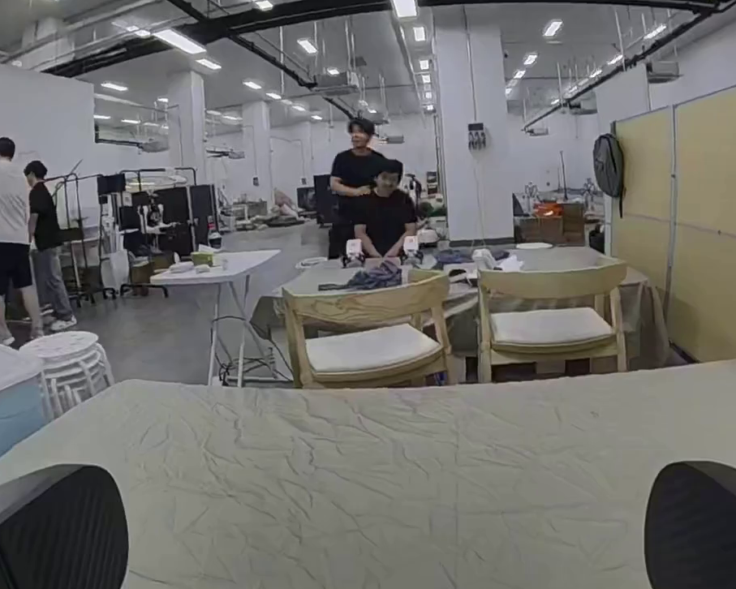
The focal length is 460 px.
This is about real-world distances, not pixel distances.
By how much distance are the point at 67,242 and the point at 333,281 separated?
3.975m

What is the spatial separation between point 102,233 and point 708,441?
580.6cm

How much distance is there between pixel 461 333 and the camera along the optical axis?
209.2cm

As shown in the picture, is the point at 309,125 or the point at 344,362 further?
the point at 309,125

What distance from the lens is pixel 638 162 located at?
102.65 inches

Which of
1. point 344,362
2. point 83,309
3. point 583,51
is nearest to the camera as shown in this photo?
point 344,362

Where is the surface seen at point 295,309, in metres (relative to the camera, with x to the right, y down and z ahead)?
(-0.227, 0.049, 1.439)

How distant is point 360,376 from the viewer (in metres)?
1.492

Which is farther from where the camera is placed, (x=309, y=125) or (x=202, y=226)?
(x=309, y=125)

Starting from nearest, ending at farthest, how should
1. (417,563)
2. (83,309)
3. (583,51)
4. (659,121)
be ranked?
(417,563), (659,121), (83,309), (583,51)

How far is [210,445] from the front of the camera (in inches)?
38.24

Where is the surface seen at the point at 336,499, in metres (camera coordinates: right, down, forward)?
(-0.058, 0.367, 0.776)

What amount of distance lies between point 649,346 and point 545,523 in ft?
5.838

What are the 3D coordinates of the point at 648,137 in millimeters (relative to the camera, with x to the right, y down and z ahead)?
(1751, -943, 2396)

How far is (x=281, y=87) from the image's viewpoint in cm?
857.3

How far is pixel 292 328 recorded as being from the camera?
1.561 m

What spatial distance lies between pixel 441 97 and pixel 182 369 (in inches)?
213.59

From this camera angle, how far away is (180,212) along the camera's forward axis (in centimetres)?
655.6

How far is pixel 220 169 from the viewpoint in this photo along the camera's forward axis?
894.2 centimetres

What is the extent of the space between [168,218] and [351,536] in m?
6.661

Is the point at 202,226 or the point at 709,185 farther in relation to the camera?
the point at 202,226

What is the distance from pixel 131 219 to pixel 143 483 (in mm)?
6134

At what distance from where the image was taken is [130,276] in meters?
5.102
